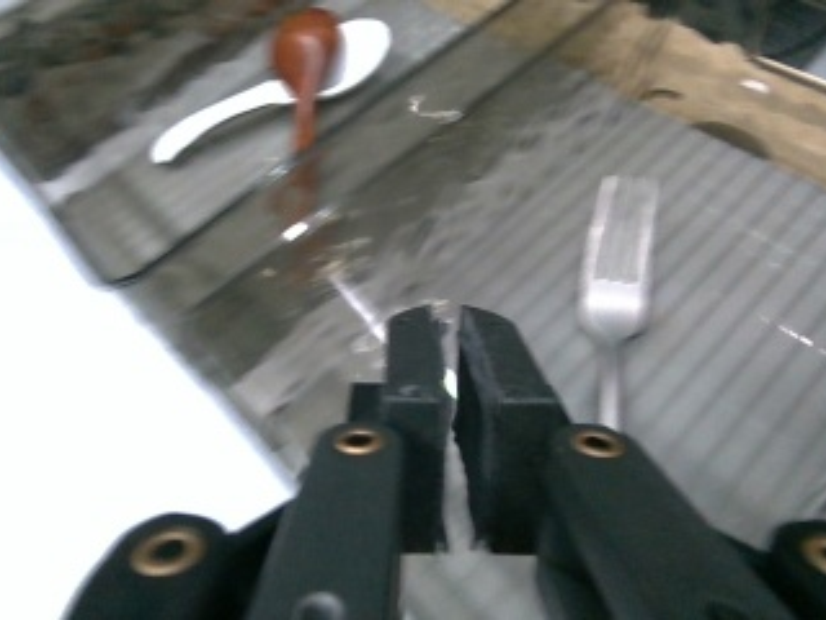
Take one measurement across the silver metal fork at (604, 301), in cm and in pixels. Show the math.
True size ~ 2.7 cm
Endpoints: (580, 299), (649, 305)
Size in pixels = sqrt((649 - 580)**2 + (305 - 299)**2) = 69 px
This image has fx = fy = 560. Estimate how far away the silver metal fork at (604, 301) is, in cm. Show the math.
Distance from the camera = focal length * true size / size in pixels = 560 * 2.7 / 69 = 21.9 cm
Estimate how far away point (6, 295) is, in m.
0.263
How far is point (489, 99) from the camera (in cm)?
19.0
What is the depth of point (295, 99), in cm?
28.6
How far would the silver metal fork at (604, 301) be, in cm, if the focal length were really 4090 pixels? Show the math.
Distance from the camera = focal length * true size / size in pixels = 4090 * 2.7 / 69 = 160.0 cm
